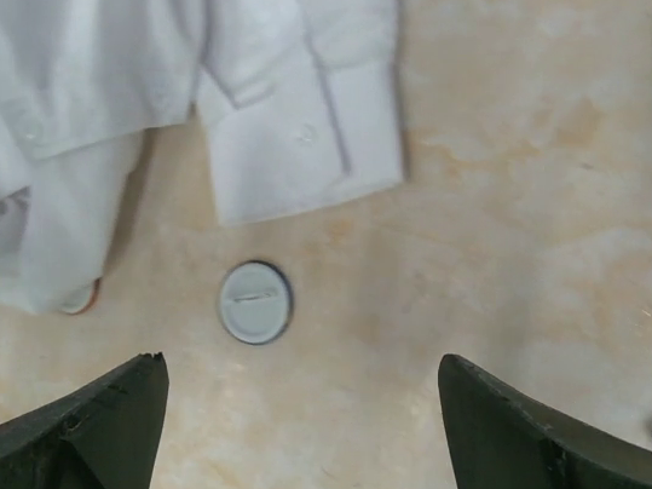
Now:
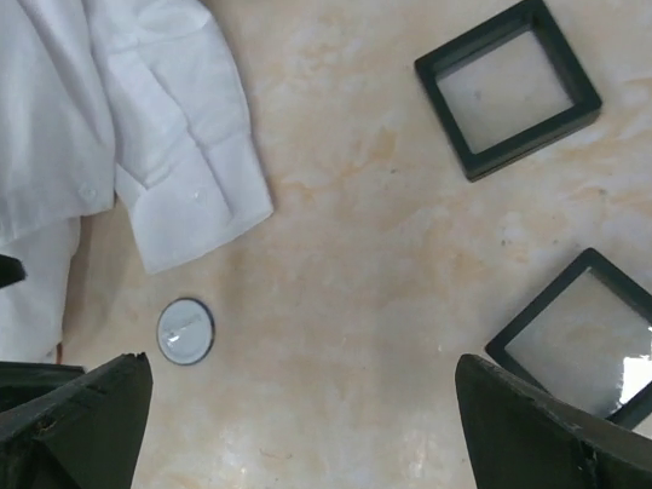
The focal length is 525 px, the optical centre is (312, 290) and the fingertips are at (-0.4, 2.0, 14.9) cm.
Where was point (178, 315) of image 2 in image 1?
[250, 281]
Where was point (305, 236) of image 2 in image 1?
[438, 224]
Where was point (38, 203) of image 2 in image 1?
[94, 106]
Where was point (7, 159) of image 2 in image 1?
[63, 39]
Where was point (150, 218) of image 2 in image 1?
[234, 150]
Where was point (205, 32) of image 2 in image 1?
out of view
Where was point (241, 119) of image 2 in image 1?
[384, 40]
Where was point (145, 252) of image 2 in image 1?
[220, 194]
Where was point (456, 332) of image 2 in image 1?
[619, 405]
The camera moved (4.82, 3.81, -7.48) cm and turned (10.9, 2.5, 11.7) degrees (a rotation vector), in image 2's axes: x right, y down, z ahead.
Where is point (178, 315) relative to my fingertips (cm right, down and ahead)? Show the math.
Same point in image 1: (250, 281)
Lens distortion: small
With the camera's turn undone = (250, 281) rotated by (-10.9, -2.5, -11.7) degrees = (235, 397)
Parallax in y = 397 - 315 = 82 px
Pixels from centre = 397 - 290 = 107 px
Depth = (focal length * move down - pixels from centre * move ahead) / parallax = (525 * 3.81 - 107 * (-7.48)) / 82 = (2000.25 - (-800.36)) / 82 = 2800.61 / 82 = 34.2 cm
Right of the camera = (x - centre x) * depth / focal length = (178 - 312) * 34.2 / 525 = -8.7 cm
Down from the camera = (y - centre y) * depth / focal length = (315 - 290) * 34.2 / 525 = 1.6 cm
Offset = (right, down, depth) - fingertips = (-8.7, 1.6, 34.2) - (-0.4, 2.0, 14.9) = (-8.3, -0.4, 19.3) cm
Between the fingers? no
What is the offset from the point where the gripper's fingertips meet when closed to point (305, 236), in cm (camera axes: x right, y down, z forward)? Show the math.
Same point in image 1: (438, 224)
Lens distortion: small
With the camera's turn undone = (438, 224) rotated by (-10.9, -2.5, -11.7) degrees = (407, 302)
Parallax in x = 407 - 305 = 102 px
Pixels from centre = 407 - 312 = 95 px
Depth = (focal length * move right - pixels from centre * move ahead) / parallax = (525 * 4.82 - 95 * (-7.48)) / 102 = (2530.5 - (-710.6)) / 102 = 3241.1 / 102 = 31.8 cm
Right of the camera = (x - centre x) * depth / focal length = (305 - 312) * 31.8 / 525 = -0.4 cm
Down from the camera = (y - centre y) * depth / focal length = (236 - 290) * 31.8 / 525 = -3.3 cm
Offset = (right, down, depth) - fingertips = (-0.4, -3.3, 31.8) - (-0.4, 2.0, 14.9) = (0.0, -5.3, 16.9) cm
Between the fingers? no
